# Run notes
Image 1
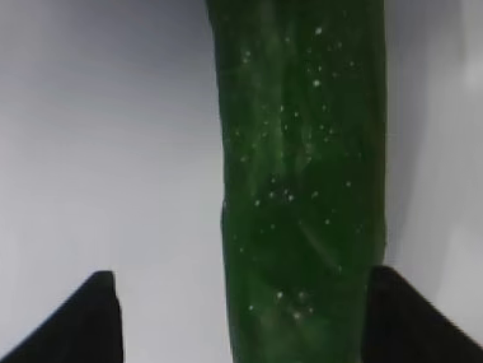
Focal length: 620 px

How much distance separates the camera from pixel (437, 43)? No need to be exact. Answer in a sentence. The range from the camera to pixel (437, 43) is 175 mm.
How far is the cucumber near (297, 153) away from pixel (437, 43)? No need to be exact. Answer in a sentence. The distance separating the cucumber near (297, 153) and pixel (437, 43) is roughly 62 mm.
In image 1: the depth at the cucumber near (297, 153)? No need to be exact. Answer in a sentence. The z-distance from the camera to the cucumber near (297, 153) is 143 mm.
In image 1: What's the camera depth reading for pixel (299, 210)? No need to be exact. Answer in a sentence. Along the camera's viewing axis, pixel (299, 210) is 145 mm out.
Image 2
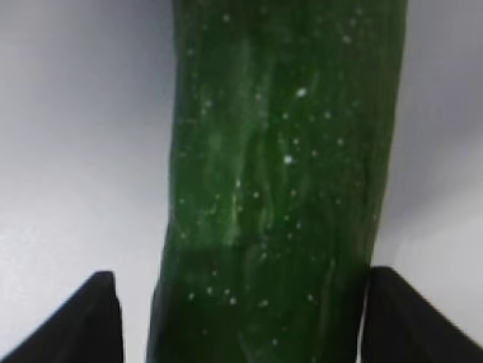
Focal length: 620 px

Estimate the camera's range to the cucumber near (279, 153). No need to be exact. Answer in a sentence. From the lens, the cucumber near (279, 153) is about 96 mm away.
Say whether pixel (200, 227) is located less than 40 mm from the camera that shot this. Nope
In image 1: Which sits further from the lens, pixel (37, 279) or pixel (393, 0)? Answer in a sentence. Between pixel (393, 0) and pixel (37, 279), the object deeper in the scene is pixel (37, 279).
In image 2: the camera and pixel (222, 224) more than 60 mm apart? Yep
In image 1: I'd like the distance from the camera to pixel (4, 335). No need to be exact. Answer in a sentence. Relative to the camera, pixel (4, 335) sits at a depth of 206 mm.
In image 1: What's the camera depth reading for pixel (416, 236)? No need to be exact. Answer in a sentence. Pixel (416, 236) is at a depth of 182 mm.
